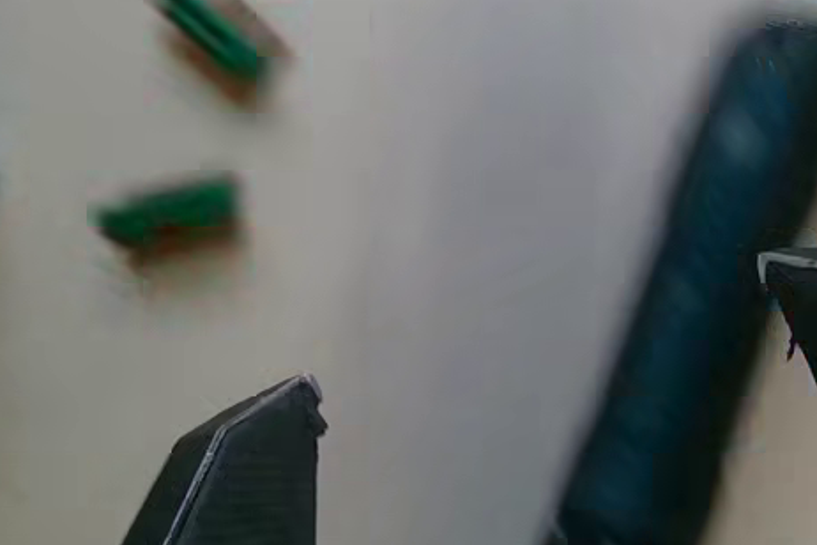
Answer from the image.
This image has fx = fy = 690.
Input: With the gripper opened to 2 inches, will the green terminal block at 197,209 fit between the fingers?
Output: yes
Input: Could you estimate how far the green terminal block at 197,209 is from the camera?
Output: 8.2 inches
